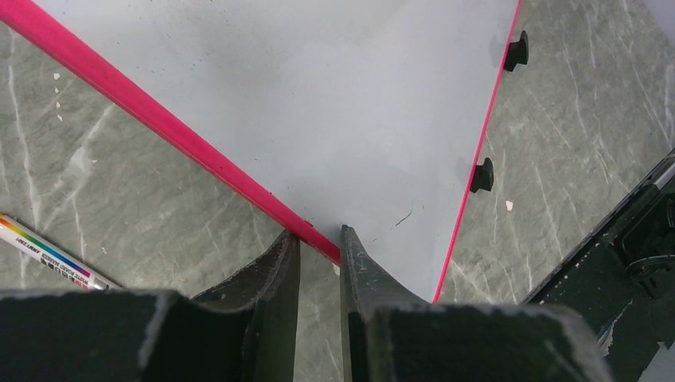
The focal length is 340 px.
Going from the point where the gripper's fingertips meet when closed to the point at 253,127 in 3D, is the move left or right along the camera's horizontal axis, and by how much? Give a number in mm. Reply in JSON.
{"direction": "left", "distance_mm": 23}

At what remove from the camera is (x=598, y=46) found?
42.9cm

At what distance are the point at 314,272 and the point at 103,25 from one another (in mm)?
193

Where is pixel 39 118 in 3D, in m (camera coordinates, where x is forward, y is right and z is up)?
(0.214, -0.187, 0.047)

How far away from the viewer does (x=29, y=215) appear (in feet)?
0.658

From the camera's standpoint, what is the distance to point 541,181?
0.341m

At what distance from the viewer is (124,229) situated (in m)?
0.215

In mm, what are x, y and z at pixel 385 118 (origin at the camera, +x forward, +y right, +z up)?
(178, 25, 39)

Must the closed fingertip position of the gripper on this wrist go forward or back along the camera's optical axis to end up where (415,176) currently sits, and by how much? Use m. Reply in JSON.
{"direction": "forward", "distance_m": 0.055}

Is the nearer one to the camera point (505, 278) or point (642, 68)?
point (505, 278)

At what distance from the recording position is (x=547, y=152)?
1.158 feet

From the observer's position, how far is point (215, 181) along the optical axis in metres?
0.240

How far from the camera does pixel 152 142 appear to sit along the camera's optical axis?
0.233 meters

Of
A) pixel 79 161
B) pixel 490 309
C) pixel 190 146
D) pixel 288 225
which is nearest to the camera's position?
pixel 490 309

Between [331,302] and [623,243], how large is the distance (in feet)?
1.021

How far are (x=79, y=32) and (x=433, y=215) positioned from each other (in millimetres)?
199

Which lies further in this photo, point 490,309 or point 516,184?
point 516,184

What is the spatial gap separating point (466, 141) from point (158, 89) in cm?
21.7

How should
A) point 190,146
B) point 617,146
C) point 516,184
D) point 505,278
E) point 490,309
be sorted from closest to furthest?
point 490,309
point 190,146
point 505,278
point 516,184
point 617,146

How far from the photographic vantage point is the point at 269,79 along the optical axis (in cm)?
12.4

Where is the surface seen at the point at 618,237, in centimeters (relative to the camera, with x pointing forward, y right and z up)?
(35.1, 29.1, -4.6)

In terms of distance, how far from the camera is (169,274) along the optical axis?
8.55 inches

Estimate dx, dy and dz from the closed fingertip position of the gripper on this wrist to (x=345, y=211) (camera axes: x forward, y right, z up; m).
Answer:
(0.012, 0.010, 0.009)

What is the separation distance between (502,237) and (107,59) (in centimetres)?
31.3

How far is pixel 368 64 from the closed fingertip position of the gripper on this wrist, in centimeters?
8.3

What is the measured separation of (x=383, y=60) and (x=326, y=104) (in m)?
0.048
